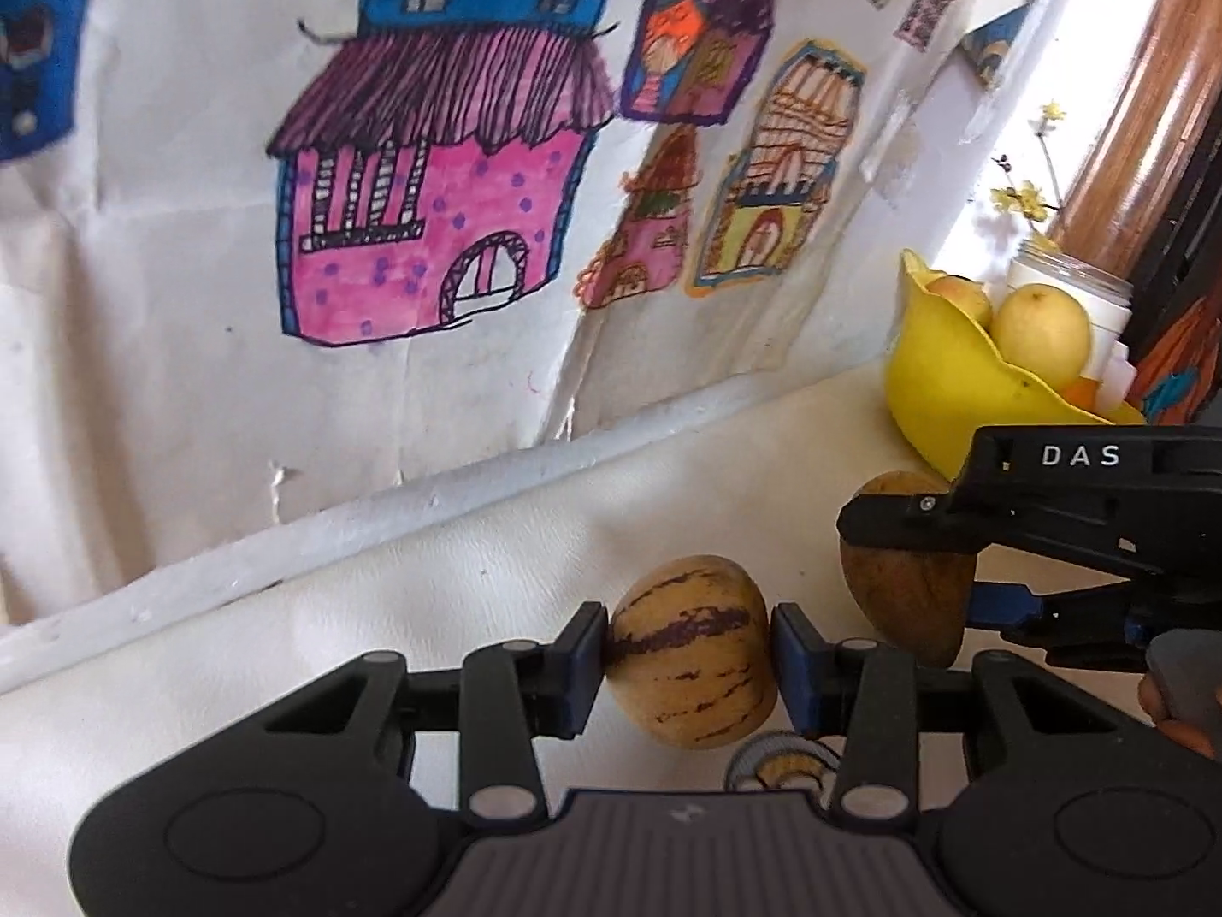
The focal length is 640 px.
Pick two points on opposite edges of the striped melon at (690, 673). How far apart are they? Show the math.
Physical size ≈ 4.2 cm
Edges: (675, 560), (700, 749)
Size in pixels = √((700 − 675)² + (749 − 560)²) = 191 px
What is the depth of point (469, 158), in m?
0.12
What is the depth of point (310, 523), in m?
0.14
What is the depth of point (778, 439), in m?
0.33
